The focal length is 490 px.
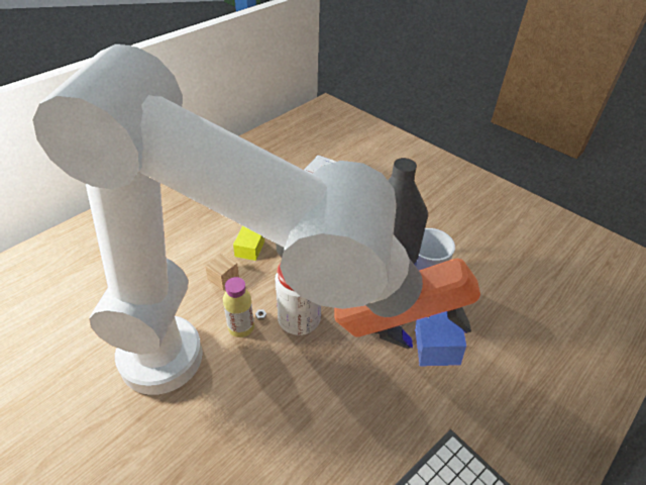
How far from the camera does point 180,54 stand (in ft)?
3.433

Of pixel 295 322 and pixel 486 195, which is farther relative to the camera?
pixel 486 195

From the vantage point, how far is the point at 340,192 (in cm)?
43.5

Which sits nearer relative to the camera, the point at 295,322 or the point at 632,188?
the point at 295,322

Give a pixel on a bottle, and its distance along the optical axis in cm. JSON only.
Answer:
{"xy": [238, 308], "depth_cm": 75.7}

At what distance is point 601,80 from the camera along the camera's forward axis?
2.178 meters

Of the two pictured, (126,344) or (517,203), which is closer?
(126,344)

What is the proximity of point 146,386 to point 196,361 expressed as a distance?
0.077 meters

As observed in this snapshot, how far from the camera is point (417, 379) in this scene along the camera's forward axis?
2.509ft

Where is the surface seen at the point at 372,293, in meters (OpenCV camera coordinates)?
(0.044, 0.045, 0.437)

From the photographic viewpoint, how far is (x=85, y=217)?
100.2 cm

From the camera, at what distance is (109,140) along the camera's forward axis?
0.423m

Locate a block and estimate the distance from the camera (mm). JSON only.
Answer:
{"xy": [248, 245], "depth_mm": 915}

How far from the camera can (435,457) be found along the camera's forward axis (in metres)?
0.663

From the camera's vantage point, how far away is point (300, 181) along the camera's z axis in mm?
439

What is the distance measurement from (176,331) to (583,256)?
2.540 feet

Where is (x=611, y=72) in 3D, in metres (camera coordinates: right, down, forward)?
(1.245, -0.735, 2.135)

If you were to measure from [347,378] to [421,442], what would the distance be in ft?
0.459

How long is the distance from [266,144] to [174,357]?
0.633 meters
